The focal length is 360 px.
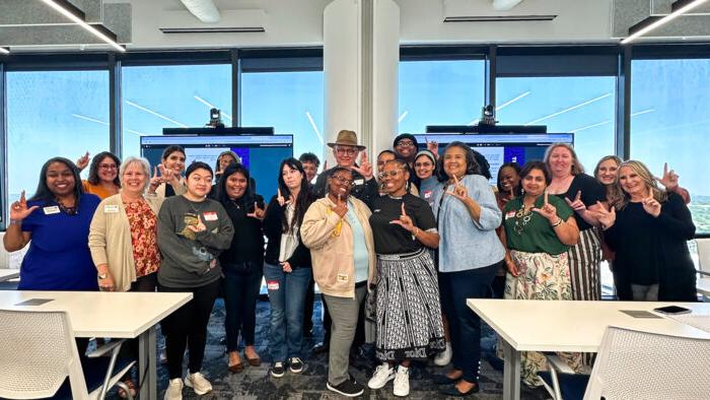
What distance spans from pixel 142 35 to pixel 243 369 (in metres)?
4.18

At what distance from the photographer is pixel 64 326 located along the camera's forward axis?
4.56 feet

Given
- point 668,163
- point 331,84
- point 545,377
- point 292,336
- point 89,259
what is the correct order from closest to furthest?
1. point 545,377
2. point 89,259
3. point 292,336
4. point 331,84
5. point 668,163

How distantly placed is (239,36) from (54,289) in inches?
136

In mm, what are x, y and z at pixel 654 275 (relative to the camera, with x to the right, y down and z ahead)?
(1856, 468, 2217)

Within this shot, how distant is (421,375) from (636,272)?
157cm

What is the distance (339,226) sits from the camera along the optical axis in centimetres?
219

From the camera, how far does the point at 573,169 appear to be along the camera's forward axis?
8.49ft

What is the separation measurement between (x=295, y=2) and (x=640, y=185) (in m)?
4.02

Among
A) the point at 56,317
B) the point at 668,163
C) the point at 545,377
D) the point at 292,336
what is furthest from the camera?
the point at 668,163

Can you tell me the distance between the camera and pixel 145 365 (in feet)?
5.81

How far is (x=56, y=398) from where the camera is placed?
1.50 meters

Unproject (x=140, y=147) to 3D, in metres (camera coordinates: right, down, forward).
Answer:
(-2.48, -0.60, 4.13)

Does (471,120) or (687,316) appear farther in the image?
(471,120)

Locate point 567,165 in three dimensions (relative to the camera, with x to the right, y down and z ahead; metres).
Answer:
(1.53, -0.24, 2.57)

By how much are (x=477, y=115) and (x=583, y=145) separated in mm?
1368

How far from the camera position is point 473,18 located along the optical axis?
165 inches

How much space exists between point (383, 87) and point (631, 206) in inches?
91.0

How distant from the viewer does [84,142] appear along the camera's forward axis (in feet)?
15.6

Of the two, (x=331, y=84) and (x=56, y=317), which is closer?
(x=56, y=317)

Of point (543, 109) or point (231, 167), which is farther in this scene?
point (543, 109)

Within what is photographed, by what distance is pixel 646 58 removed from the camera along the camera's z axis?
14.6ft

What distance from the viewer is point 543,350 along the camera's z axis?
1.44 metres
